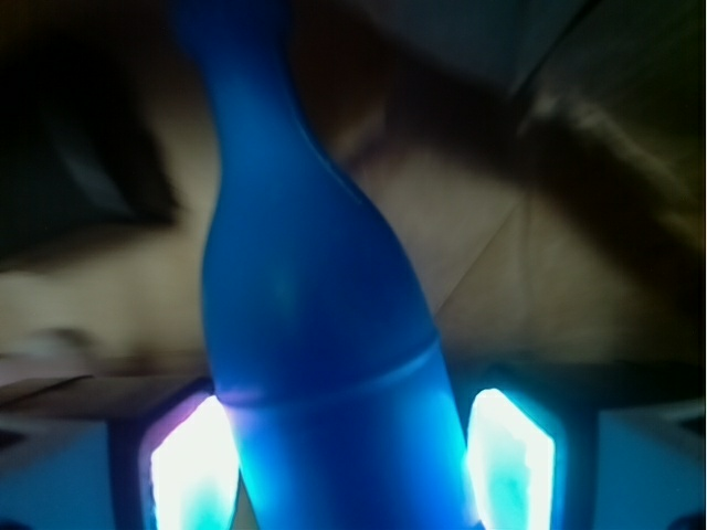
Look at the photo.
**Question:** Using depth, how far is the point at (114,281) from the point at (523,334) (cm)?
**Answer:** Approx. 12.0 centimetres

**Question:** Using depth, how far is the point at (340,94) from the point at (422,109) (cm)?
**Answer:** Approx. 2.3 centimetres

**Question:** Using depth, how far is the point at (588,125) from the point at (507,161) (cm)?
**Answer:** Approx. 2.9 centimetres

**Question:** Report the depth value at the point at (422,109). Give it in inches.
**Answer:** Approx. 3.9 inches

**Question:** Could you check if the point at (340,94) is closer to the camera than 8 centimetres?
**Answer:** Nope

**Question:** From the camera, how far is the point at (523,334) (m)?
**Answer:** Approx. 0.107 metres

